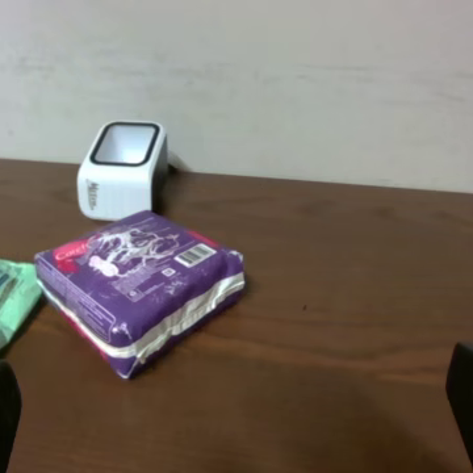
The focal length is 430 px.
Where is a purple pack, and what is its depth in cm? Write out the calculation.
Position in the image: (142, 277)
Edge pixels: (72, 323), (196, 234)
Apparent span = √((196 − 72)² + (323 − 234)²) = 153 px
Actual span ≈ 11.8 cm
Depth = focal length × actual span ÷ apparent span = 430 × 11.8 ÷ 153 = 33.2 cm
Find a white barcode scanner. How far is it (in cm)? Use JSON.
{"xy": [122, 172], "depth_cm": 46.9}
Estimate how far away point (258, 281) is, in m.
0.405
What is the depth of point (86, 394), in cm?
29.2
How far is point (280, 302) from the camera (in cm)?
37.8
